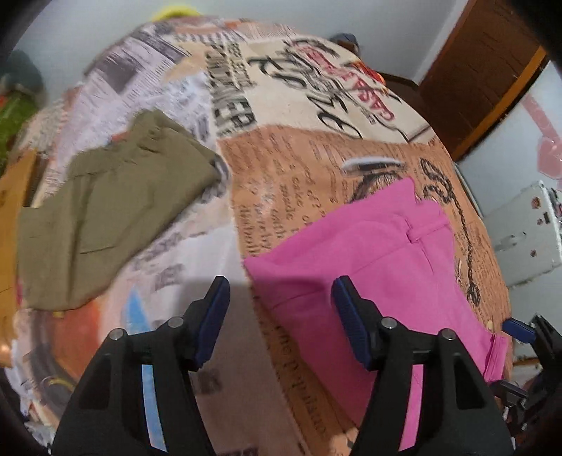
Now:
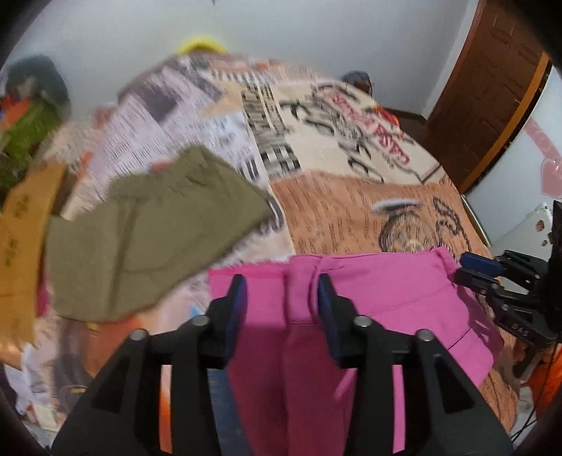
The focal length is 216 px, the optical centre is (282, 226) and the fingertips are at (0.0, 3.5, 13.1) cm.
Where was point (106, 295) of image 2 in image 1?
[64, 280]
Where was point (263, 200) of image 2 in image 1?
[208, 161]
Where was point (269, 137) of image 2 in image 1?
[228, 93]
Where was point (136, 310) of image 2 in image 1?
[92, 294]
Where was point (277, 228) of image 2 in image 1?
[221, 194]
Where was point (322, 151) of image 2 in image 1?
[287, 104]
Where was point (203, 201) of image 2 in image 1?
[153, 169]
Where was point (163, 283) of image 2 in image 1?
[113, 262]
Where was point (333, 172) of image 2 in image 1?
[297, 125]
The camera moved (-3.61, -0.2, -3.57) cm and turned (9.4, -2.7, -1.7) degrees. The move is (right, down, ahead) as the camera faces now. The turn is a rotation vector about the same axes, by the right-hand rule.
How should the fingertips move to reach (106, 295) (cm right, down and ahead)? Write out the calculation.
Same point in image 1: (64, 280)
Lens distortion: too large to triangulate
Depth by eye ≈ 17.7 cm
Right of the camera ≈ -20.3 cm
Down from the camera ≈ 8.0 cm
Offset = (right, down, depth) - fingertips = (-20.3, 8.0, 17.7) - (0.0, 3.5, 13.1) = (-20.3, 4.5, 4.6) cm
Would closing now pinch that exact spot? no
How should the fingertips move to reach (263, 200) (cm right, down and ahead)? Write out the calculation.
Same point in image 1: (208, 161)
Lens distortion: too large to triangulate
Depth by eye ≈ 22.6 cm
Right of the camera = (x - centre x) * depth / focal length = (263 - 282) * 22.6 / 216 = -2.0 cm
Down from the camera = (y - centre y) * depth / focal length = (200 - 226) * 22.6 / 216 = -2.7 cm
Offset = (right, down, depth) - fingertips = (-2.0, -2.7, 22.6) - (0.0, 3.5, 13.1) = (-2.0, -6.2, 9.5) cm
Would closing now pinch that exact spot? no
